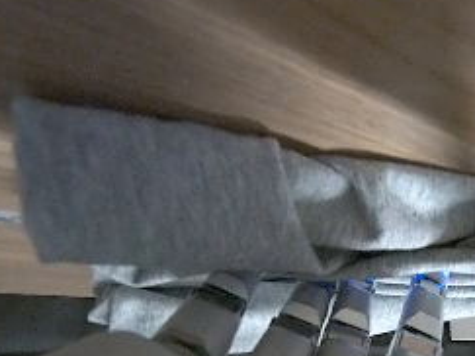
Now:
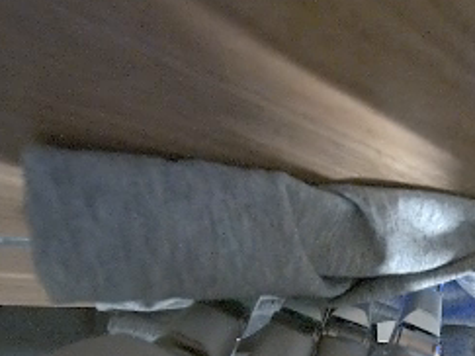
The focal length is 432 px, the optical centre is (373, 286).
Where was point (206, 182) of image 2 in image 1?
moved
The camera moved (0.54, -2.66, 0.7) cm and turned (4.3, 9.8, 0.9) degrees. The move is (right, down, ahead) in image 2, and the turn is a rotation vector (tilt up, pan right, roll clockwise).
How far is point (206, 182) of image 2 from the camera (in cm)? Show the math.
Same point in image 1: it moved, so can't triangulate
Estimated depth ≈ 8.4 cm
